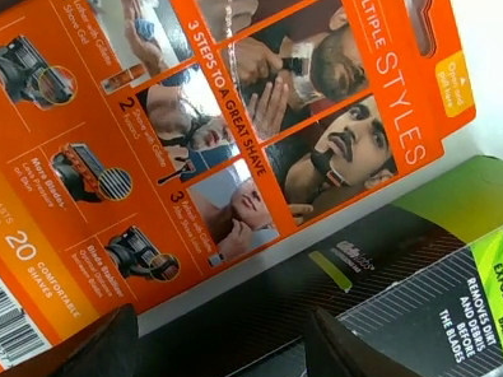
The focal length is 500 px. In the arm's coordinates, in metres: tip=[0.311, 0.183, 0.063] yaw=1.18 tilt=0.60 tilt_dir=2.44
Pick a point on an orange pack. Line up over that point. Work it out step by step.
Orange pack: at (147, 124)
Going straight down, the gripper lands at: (211, 286)
Error right in the picture ≈ -0.019 m
Error up in the picture ≈ 0.054 m
Picture right, in the arm's axes = (cos(yaw), sin(yaw)) = (cos(1.18), sin(1.18)) = (0.381, 0.925)
Picture up, in the arm's axes = (-sin(yaw), cos(yaw)) = (-0.925, 0.381)
Move = error right * picture right + error up * picture up = -0.019 * (0.381, 0.925) + 0.054 * (-0.925, 0.381) = (-0.057, 0.003) m
Goal = tip + move = (0.311, 0.183) + (-0.057, 0.003) = (0.254, 0.186) m
Length of the move = sqrt((-0.057)^2 + 0.003^2) = 0.057 m
Lined up already (within 0.02 m)? 0.057 >= 0.02, so no
